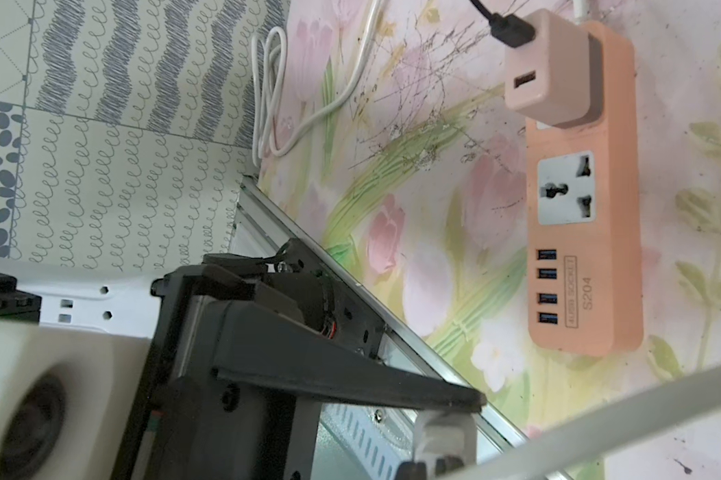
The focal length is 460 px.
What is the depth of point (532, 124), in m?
0.263
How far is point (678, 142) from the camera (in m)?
0.231
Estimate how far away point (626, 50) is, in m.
0.247
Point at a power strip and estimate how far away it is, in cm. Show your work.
Pixel: (584, 239)
Opposite edges: (529, 190), (637, 187)
Apparent size = sqrt((637 - 529)**2 + (190 - 187)**2) = 108 px
True size ~ 5.6 cm
Distance from the camera = focal length * true size / apparent size = 460 * 5.6 / 108 = 23.9 cm
